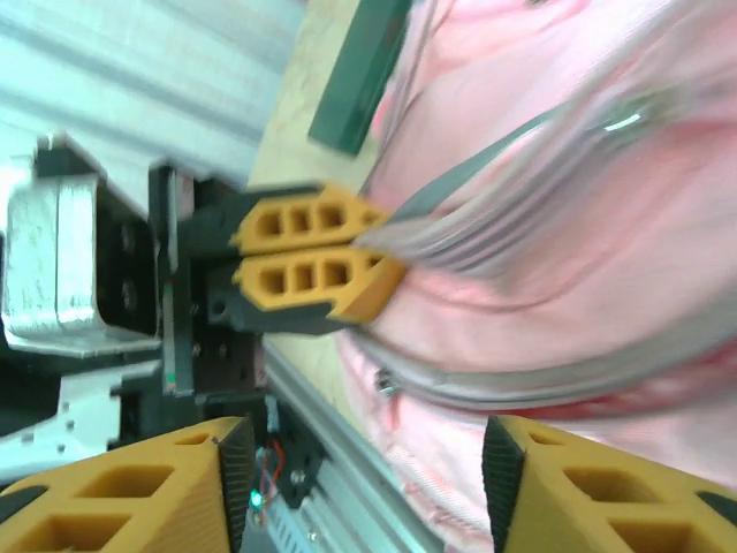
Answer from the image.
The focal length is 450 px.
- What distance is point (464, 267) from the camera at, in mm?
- The depth is 125 mm.
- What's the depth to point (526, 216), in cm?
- It's about 11.0 cm away.
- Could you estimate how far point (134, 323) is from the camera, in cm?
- The depth is 13.8 cm.
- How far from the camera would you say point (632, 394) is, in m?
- 0.104 m or so.
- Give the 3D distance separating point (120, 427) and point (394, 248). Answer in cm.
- The distance is about 33.8 cm.
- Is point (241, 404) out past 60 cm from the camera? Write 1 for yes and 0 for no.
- 0
